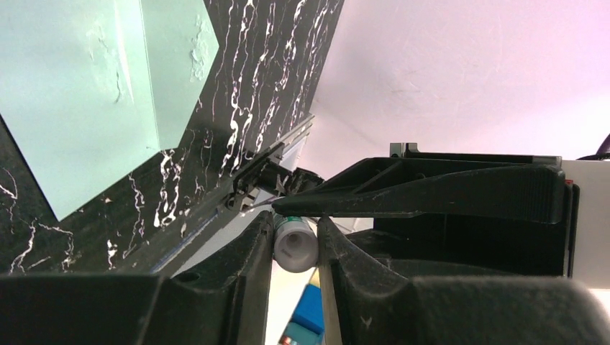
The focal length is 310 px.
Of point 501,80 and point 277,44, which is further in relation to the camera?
point 501,80

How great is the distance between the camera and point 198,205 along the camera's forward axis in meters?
0.466

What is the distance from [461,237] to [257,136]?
17.46 inches

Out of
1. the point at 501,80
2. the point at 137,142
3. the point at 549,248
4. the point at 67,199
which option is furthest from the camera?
the point at 501,80

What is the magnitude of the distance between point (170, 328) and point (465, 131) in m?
0.811

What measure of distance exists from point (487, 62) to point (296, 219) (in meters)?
0.700

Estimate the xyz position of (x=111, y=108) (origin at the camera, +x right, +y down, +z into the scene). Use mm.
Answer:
(-147, -53, 241)

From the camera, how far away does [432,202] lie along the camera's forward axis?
141mm

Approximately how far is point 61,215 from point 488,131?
791 millimetres

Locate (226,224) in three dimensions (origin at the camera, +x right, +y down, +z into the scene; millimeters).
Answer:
(-144, 97, 614)

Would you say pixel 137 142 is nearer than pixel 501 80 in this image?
Yes

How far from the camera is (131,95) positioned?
0.253m

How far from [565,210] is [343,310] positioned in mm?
119

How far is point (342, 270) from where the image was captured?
75mm

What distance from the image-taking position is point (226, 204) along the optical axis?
1.853ft

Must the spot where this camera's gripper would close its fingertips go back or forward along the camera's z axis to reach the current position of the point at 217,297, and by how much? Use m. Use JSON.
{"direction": "back", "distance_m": 0.101}

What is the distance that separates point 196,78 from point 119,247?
20.1cm

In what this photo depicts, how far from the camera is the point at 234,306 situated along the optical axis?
60mm

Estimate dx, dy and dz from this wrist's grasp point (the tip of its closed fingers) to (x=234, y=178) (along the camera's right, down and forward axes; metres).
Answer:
(-0.112, -0.012, 0.405)

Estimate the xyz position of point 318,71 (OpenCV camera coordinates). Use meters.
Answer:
(0.044, -0.244, 0.728)

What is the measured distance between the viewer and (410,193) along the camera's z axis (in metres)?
0.143

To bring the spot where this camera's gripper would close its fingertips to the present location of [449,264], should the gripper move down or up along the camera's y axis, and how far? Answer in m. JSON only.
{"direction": "down", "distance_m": 0.023}

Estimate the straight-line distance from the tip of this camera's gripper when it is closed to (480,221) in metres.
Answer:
0.092

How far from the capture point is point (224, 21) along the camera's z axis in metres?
0.327

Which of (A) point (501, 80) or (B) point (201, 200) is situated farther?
(A) point (501, 80)

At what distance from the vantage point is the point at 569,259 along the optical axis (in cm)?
13.3

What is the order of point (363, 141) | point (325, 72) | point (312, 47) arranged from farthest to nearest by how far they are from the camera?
point (363, 141) > point (325, 72) > point (312, 47)
